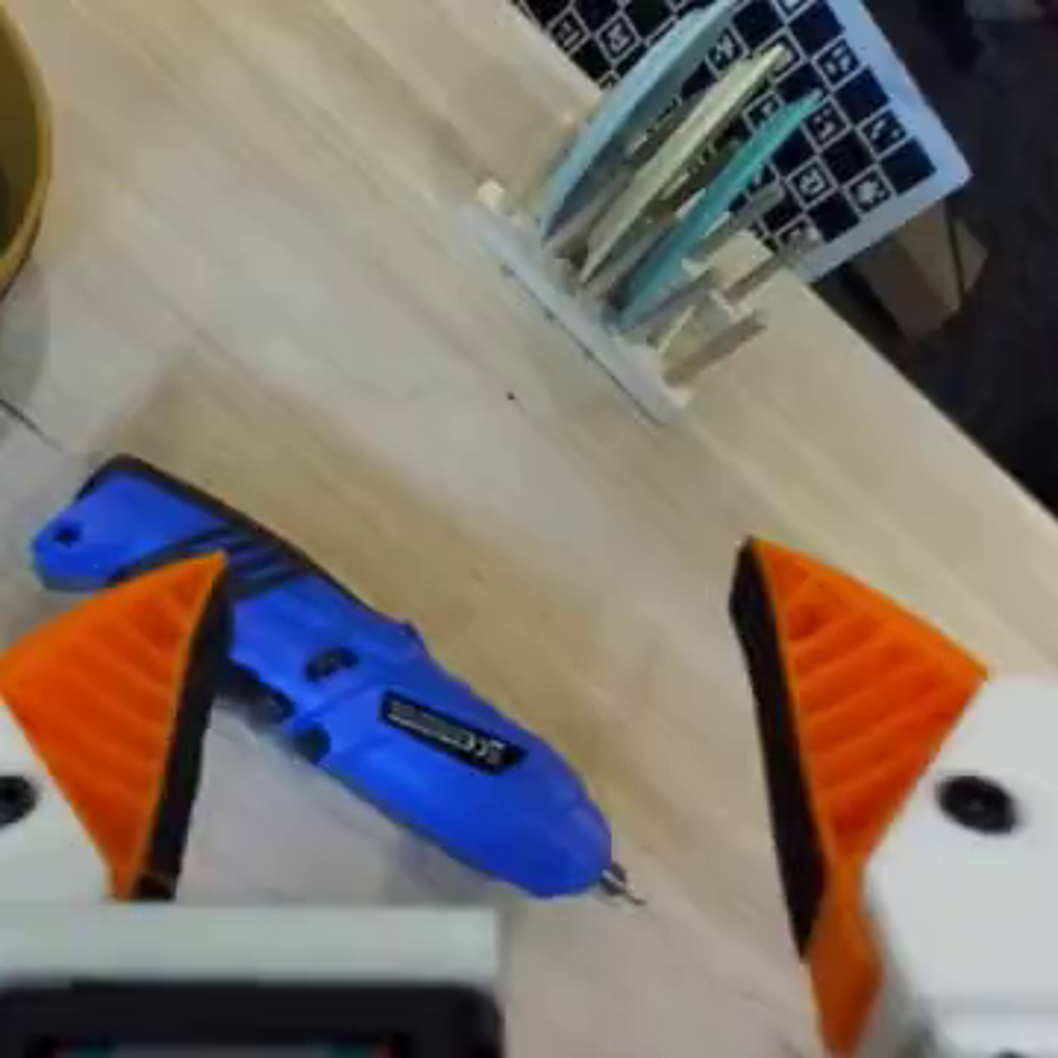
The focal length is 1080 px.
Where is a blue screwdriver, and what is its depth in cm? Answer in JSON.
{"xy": [330, 683], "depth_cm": 32.0}
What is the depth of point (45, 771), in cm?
12.3
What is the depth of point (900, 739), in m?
0.132
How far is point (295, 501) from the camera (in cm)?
37.5
